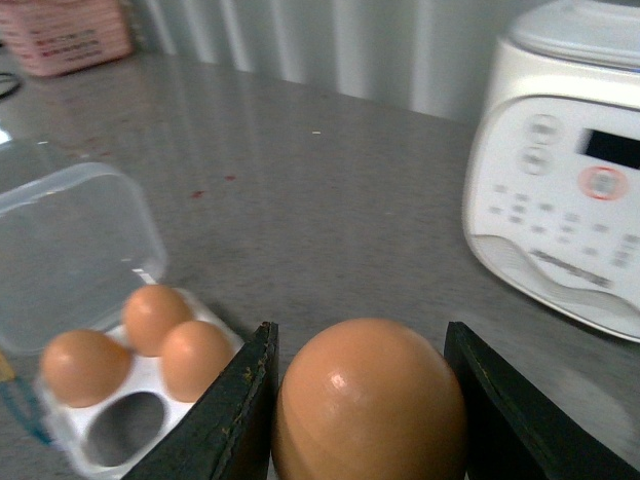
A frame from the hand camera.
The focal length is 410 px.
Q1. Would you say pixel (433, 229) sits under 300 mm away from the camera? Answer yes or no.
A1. no

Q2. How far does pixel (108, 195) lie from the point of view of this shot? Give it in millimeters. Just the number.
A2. 228

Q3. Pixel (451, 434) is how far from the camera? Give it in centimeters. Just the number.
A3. 7.5

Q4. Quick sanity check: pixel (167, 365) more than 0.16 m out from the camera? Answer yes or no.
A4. yes

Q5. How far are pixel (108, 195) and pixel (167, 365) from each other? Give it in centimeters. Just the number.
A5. 10.0

